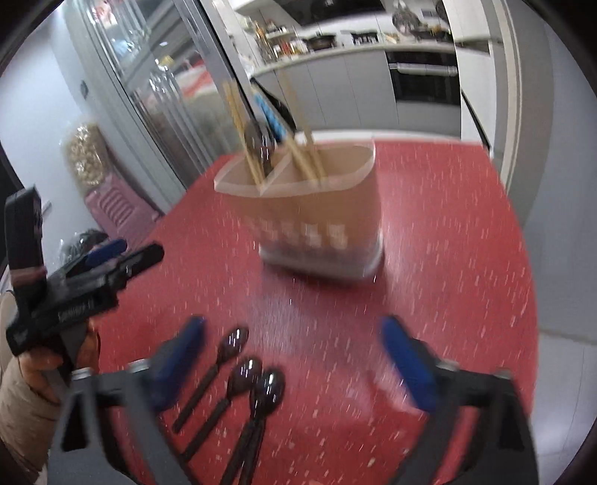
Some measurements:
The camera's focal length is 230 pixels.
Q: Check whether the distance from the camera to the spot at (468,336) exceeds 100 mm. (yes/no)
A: Yes
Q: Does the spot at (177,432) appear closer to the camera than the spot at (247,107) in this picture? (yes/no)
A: Yes
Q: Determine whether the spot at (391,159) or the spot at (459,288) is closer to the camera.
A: The spot at (459,288)
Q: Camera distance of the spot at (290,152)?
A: Roughly 222 mm
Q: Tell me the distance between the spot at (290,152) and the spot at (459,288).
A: Roughly 231 mm
